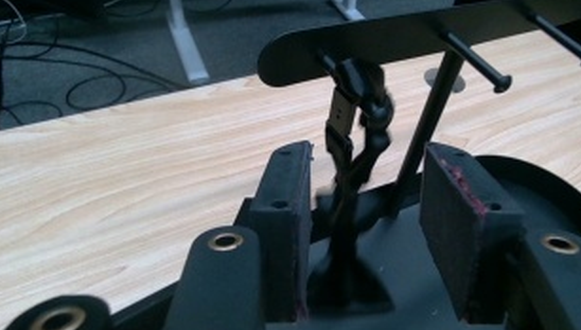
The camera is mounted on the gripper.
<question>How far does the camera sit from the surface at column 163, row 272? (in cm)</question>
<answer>30.0</answer>
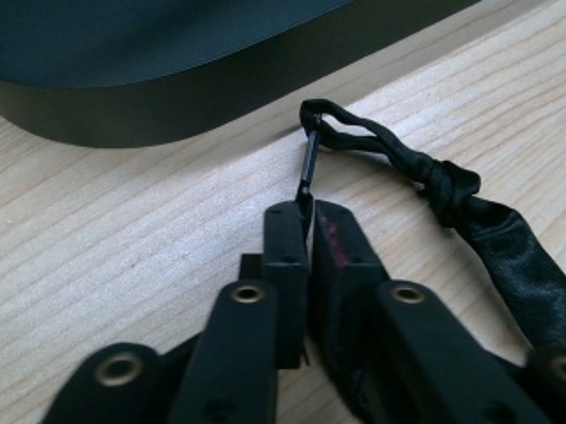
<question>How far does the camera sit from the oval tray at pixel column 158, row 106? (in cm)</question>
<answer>11.0</answer>
